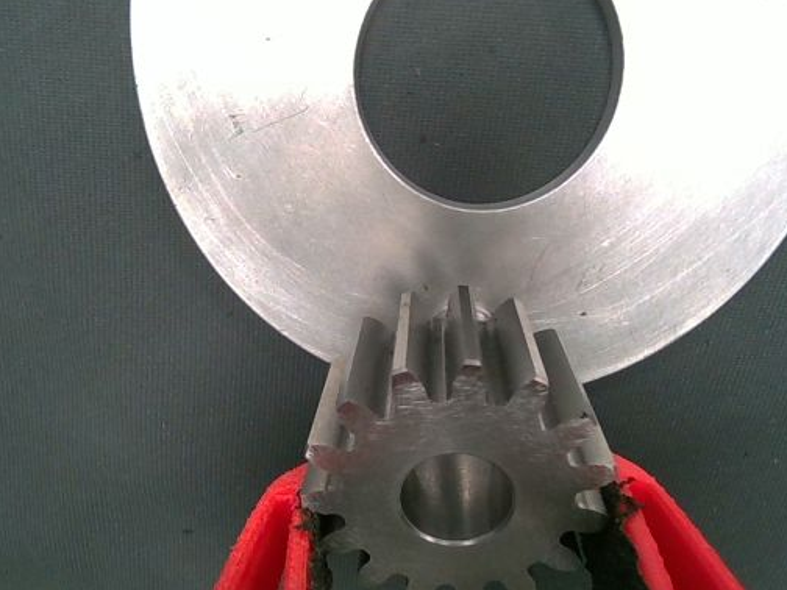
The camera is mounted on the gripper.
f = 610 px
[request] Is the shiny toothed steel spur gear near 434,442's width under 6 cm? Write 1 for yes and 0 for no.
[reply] 1
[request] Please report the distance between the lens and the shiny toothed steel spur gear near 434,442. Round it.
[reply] Approximately 0.07 m.
